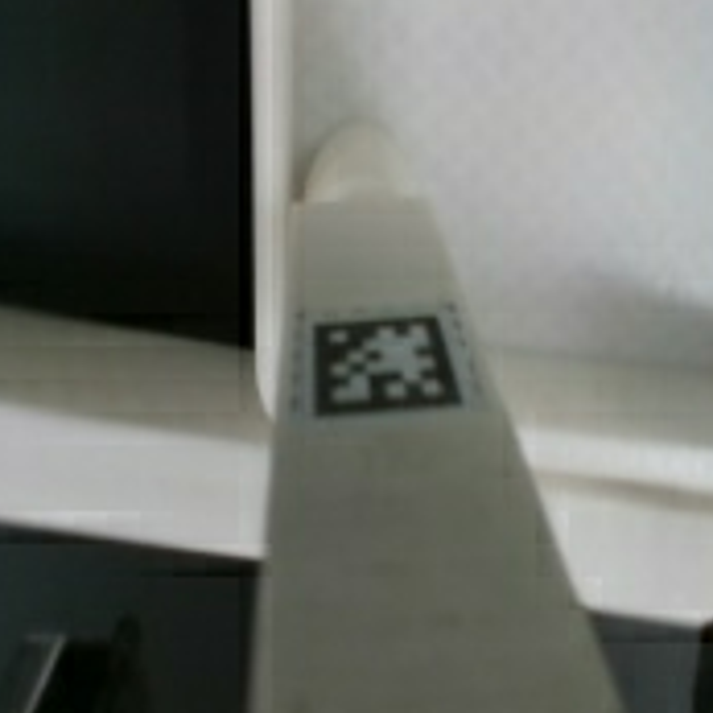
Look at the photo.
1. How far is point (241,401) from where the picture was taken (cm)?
17.9 centimetres
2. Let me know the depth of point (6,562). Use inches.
8.5 inches
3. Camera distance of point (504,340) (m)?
0.193 metres
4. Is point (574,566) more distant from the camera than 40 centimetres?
no
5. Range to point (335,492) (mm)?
81 millimetres
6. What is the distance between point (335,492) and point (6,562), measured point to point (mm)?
176 millimetres
